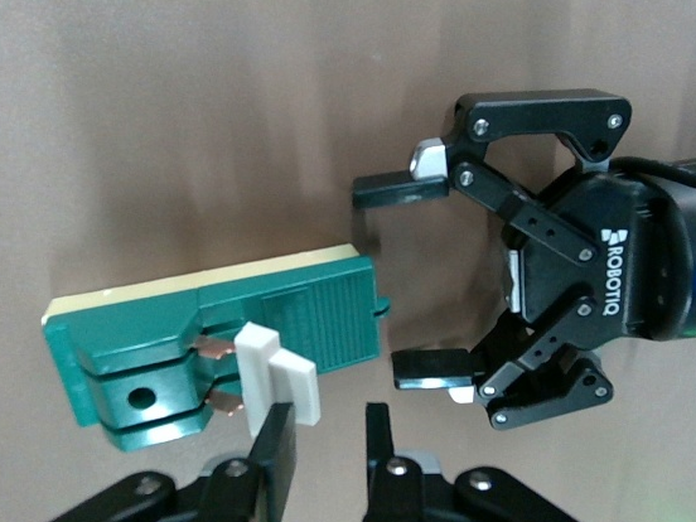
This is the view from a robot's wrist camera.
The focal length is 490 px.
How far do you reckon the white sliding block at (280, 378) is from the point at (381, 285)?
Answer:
0.082 m.
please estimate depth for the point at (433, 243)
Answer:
0.227 m.
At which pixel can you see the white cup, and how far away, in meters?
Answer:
The camera can't see the white cup from here.
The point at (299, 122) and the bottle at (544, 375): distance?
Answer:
I'd need a view that shows the bottle, and this one doesn't.
